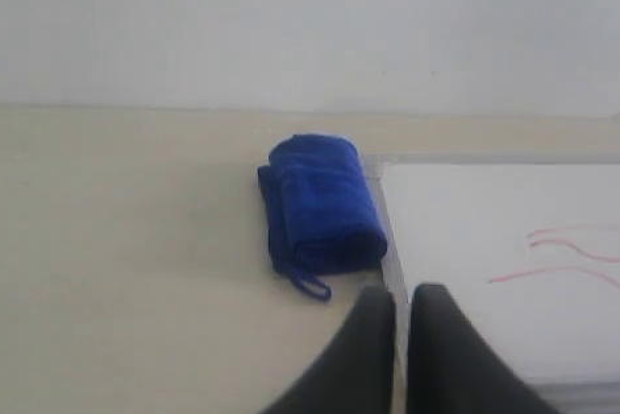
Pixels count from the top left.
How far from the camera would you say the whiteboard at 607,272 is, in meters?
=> 0.474 m
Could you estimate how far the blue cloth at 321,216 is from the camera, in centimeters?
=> 44.8 cm
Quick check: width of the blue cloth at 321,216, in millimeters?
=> 82 mm
